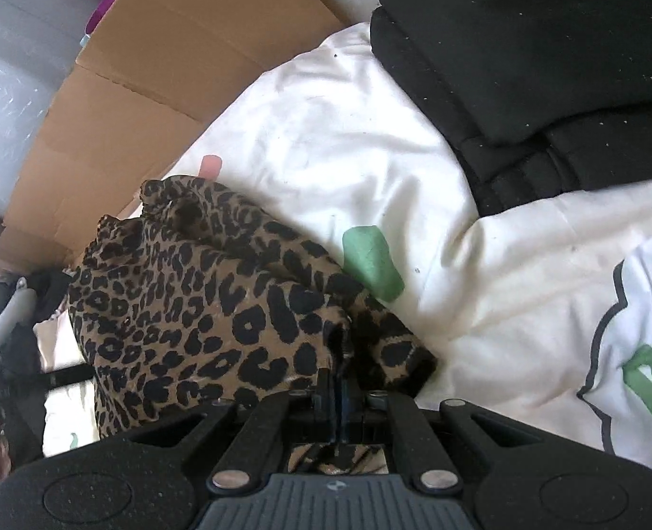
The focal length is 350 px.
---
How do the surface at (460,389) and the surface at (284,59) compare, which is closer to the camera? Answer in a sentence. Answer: Of the surface at (460,389) and the surface at (284,59), the lower depth value goes to the surface at (460,389).
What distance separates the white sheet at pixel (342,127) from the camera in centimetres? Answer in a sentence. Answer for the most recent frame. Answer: The camera is separated from the white sheet at pixel (342,127) by 24.5 cm.
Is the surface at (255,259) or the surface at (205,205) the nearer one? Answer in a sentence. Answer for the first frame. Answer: Of the surface at (255,259) and the surface at (205,205), the one in front from the camera's view is the surface at (255,259).
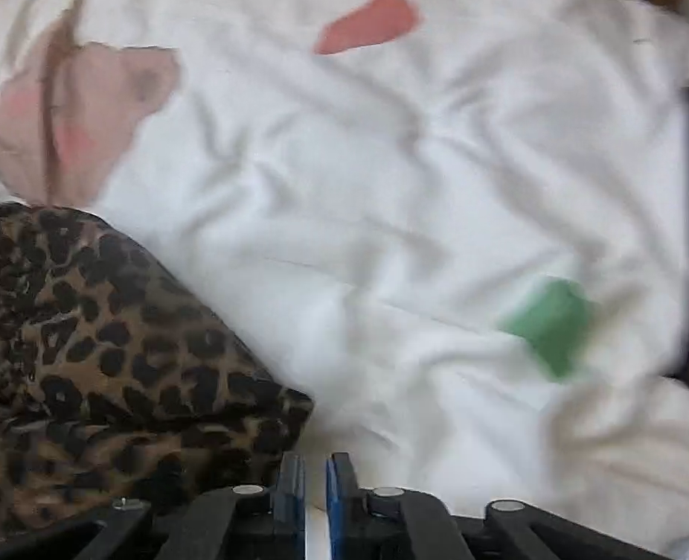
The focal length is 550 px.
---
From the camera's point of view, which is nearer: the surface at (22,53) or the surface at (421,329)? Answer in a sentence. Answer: Between the surface at (421,329) and the surface at (22,53), the nearer to the camera turns out to be the surface at (421,329).
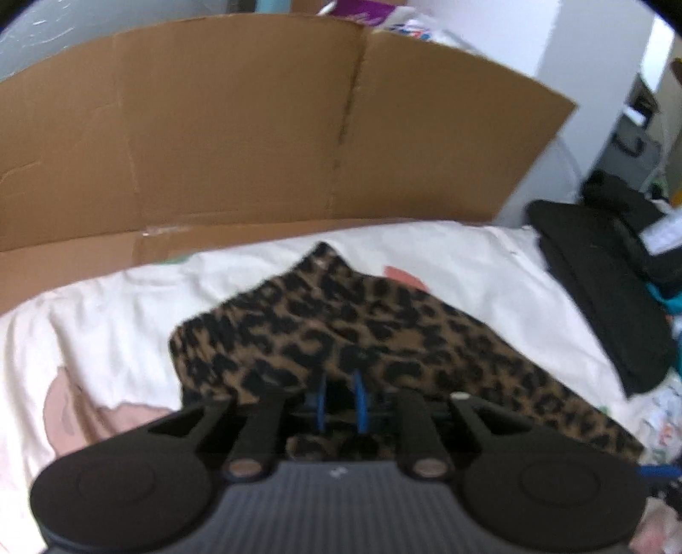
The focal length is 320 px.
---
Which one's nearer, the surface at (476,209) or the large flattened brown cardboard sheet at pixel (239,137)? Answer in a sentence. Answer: In the comparison between the surface at (476,209) and the large flattened brown cardboard sheet at pixel (239,137), the closer to the camera is the large flattened brown cardboard sheet at pixel (239,137).
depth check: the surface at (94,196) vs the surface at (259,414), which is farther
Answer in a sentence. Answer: Given the surface at (94,196) and the surface at (259,414), the farther one from the lens is the surface at (94,196).
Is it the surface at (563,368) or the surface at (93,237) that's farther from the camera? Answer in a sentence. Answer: From the camera's viewpoint, the farther of the surface at (563,368) and the surface at (93,237) is the surface at (93,237).
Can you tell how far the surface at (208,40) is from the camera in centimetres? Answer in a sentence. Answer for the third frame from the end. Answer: From the look of it, the surface at (208,40) is 30.4 cm from the camera.
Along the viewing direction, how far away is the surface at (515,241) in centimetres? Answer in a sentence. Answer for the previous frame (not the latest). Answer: The distance from the camera to the surface at (515,241) comes out to 26.3 cm.
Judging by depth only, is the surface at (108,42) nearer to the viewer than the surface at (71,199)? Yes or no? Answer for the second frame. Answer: No
